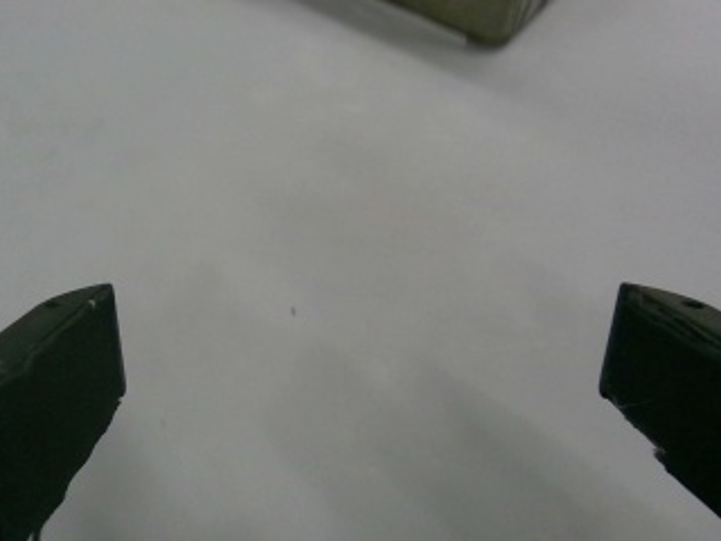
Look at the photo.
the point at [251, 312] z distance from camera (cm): 14
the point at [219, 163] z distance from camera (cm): 17
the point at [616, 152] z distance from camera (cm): 18
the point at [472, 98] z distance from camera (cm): 19
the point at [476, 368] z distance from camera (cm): 14
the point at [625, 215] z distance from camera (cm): 16
